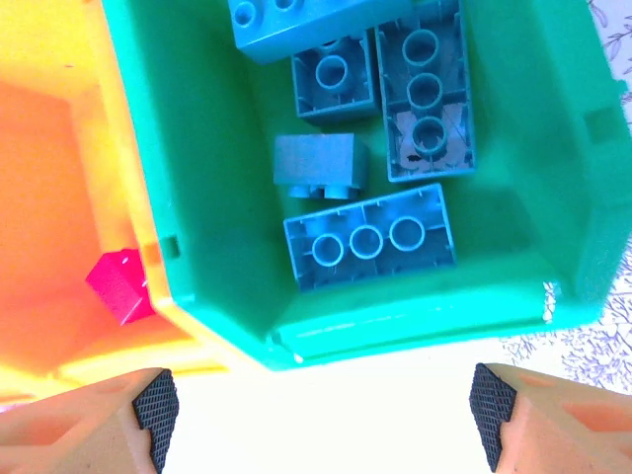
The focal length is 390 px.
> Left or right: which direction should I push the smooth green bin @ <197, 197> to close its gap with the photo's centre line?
right
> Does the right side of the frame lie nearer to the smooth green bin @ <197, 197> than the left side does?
no
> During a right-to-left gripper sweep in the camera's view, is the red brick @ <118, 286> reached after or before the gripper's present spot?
after
